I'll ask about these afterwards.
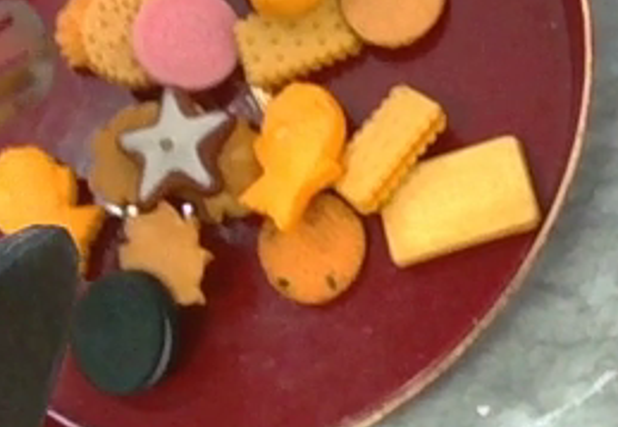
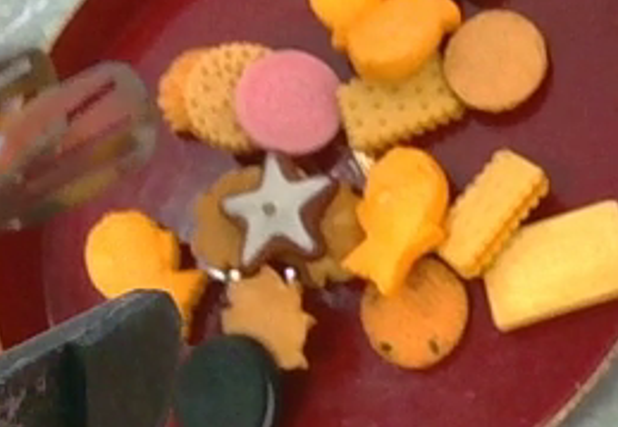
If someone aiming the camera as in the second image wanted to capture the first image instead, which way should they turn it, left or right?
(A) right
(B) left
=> (A)
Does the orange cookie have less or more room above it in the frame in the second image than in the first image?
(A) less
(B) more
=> (B)
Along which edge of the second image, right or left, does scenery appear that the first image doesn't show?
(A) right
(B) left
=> (B)
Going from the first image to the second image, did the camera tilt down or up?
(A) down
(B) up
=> (B)
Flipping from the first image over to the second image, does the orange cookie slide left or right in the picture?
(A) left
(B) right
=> (B)
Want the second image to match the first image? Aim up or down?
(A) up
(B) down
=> (B)
